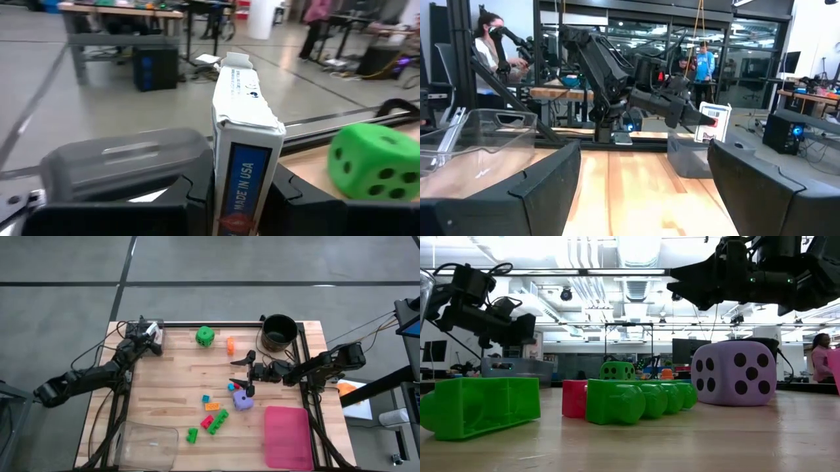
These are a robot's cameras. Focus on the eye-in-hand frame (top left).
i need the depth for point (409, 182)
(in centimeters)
Depth: 23.8cm.
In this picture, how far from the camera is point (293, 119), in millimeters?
Its depth is about 2189mm.
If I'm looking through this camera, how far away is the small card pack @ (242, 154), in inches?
Approximately 2.5in.
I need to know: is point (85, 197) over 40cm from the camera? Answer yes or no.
no
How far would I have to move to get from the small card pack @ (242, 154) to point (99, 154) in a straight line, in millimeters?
It's about 185mm.
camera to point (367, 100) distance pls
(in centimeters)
The depth is 284.7cm.
